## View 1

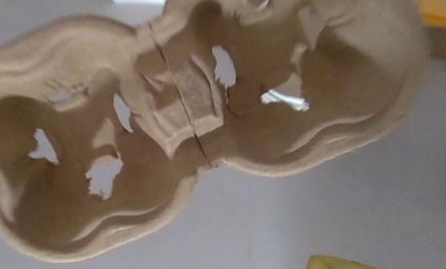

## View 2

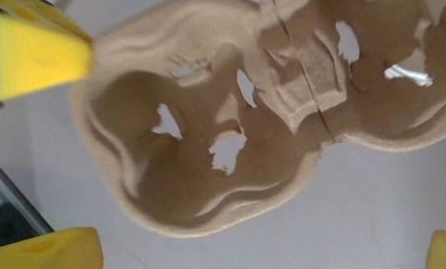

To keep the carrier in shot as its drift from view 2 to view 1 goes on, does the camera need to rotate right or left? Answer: Left
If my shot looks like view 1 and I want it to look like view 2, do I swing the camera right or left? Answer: Left
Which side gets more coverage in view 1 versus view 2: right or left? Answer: Right
